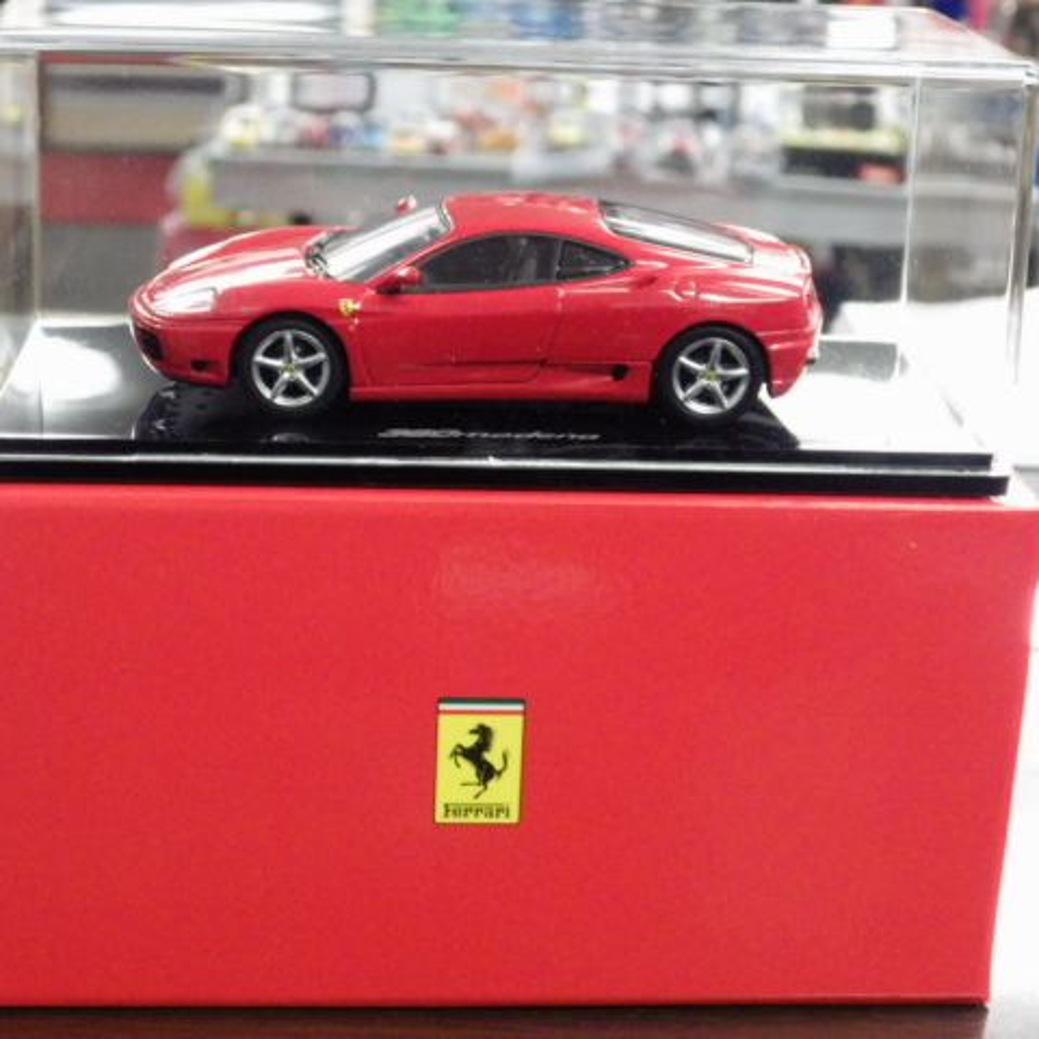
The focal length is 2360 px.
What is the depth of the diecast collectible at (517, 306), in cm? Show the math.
Edge pixels: (129, 302), (821, 315)
Real span: about 10.5 cm
Span in the image = sqrt((821 - 129)^2 + (315 - 302)^2) = 692 px
Depth = focal length * real span / span in the image = 2360 * 10.5 / 692 = 35.8 cm
